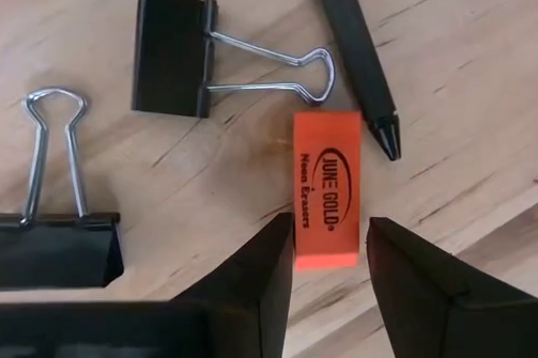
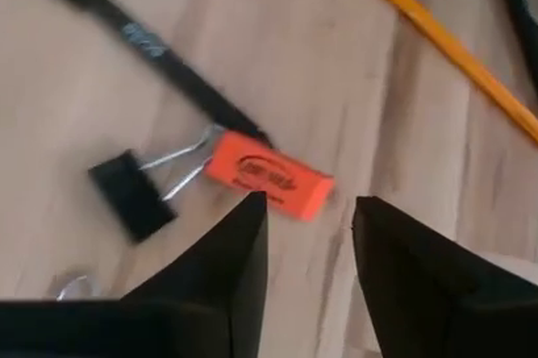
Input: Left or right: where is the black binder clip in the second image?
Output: left
